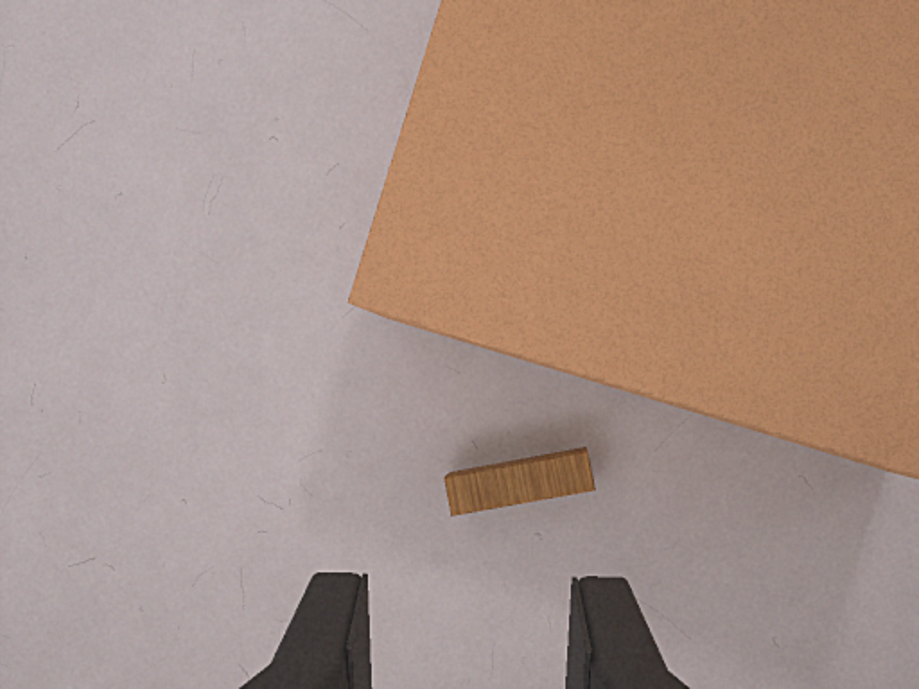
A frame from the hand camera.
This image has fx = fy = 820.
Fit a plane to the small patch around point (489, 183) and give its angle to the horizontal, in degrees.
0°
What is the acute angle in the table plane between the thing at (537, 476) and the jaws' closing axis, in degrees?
12°
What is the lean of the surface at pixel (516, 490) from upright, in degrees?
90°
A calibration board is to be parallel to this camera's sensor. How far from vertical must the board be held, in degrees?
83°
